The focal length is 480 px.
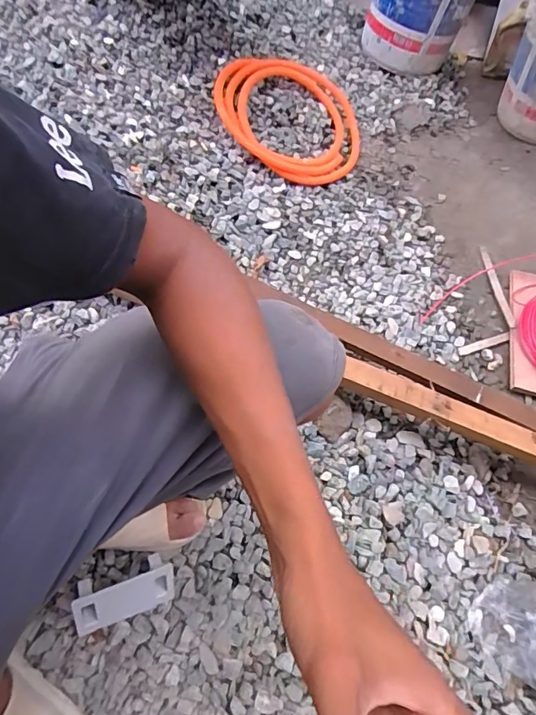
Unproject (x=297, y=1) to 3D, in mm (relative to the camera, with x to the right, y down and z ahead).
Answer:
(88, -1062, 1378)

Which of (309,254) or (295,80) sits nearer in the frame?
(309,254)

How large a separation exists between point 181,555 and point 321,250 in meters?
0.699

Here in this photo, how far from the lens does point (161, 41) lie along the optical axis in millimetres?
1148

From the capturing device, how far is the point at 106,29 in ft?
3.593

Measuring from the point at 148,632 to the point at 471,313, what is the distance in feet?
2.768

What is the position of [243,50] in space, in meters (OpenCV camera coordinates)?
(-0.066, -0.831, 1.260)

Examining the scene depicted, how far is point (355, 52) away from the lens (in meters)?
1.382

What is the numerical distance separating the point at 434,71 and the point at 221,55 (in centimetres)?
61.6

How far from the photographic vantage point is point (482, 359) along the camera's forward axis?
3.200 ft

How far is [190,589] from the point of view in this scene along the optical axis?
2.216 feet

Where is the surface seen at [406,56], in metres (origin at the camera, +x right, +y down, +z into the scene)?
(0.385, -0.834, 1.276)

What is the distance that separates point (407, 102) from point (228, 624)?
1348 mm

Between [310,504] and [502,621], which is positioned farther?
[502,621]

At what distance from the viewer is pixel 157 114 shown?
108.8cm

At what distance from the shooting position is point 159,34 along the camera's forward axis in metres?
1.149

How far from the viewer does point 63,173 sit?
253 millimetres

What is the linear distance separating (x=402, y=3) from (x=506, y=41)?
1.046ft

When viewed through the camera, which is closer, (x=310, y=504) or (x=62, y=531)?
(x=310, y=504)

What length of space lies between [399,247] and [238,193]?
398 millimetres

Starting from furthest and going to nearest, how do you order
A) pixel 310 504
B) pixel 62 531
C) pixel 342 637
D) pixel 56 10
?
1. pixel 56 10
2. pixel 62 531
3. pixel 310 504
4. pixel 342 637

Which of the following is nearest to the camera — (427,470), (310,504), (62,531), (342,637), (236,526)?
(342,637)

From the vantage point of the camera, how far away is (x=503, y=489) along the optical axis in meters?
0.853
